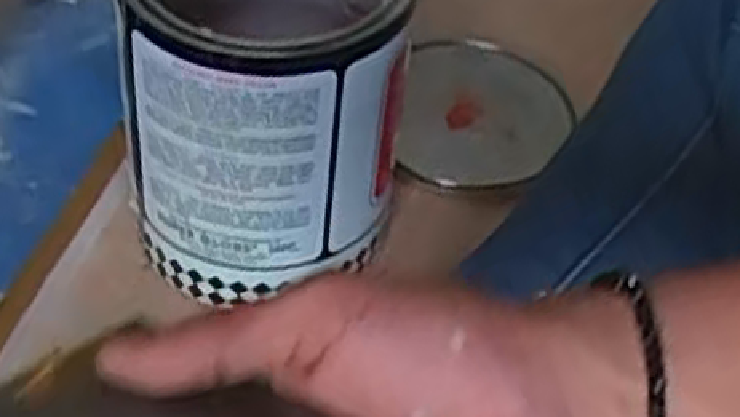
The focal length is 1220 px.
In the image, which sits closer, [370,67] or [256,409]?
[256,409]

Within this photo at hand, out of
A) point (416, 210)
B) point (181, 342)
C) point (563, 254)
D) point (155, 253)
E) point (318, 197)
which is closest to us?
point (181, 342)

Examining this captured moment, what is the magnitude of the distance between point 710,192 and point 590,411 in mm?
218

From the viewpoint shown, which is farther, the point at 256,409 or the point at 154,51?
the point at 154,51

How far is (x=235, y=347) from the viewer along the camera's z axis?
330 millimetres

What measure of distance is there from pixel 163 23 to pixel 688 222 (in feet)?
0.88

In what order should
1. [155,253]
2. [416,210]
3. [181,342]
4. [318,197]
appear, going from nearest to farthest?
[181,342] → [318,197] → [155,253] → [416,210]

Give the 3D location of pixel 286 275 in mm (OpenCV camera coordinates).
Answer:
(-49, 39, 705)

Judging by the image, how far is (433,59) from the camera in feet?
2.84

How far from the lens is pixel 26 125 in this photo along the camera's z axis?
1357 mm

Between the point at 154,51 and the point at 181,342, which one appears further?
the point at 154,51

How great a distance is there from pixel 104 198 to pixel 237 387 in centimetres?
43.3

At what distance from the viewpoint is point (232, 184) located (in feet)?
2.12

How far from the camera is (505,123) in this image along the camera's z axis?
2.776 ft

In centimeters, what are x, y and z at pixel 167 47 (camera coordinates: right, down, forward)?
(-10.1, -8.0, 60.1)

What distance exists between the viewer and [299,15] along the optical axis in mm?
750

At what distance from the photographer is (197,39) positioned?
0.59 meters

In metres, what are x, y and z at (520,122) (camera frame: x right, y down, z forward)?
(0.103, -0.059, 0.853)

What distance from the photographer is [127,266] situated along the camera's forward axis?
0.74 meters

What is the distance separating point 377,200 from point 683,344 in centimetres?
36.0

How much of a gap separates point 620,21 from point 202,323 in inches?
34.59

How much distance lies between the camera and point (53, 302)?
27.53 inches

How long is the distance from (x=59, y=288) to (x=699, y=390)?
1.430 feet
